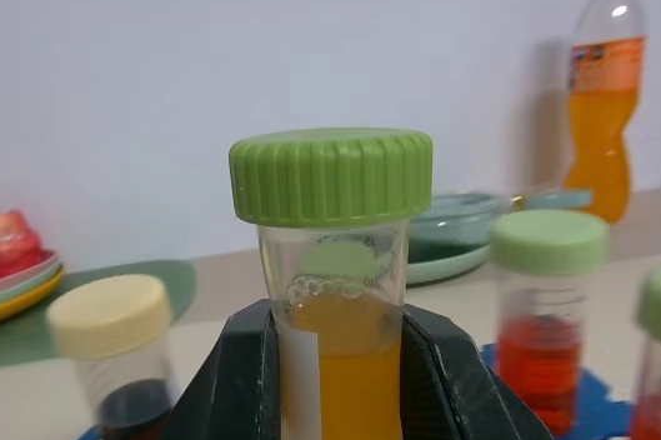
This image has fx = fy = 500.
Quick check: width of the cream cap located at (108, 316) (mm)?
36mm
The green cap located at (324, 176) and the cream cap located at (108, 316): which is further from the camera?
The cream cap
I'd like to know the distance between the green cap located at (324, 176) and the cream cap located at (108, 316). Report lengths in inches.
3.9in
